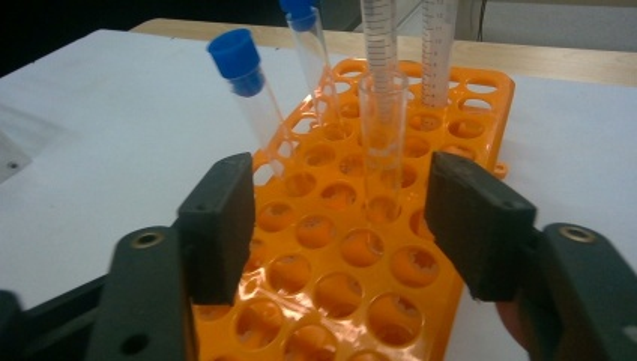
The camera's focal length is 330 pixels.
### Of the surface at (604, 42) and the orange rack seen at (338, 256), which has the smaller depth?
That's the orange rack seen at (338, 256).

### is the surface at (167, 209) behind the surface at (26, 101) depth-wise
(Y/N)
N

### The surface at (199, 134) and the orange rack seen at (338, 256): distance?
~217 mm

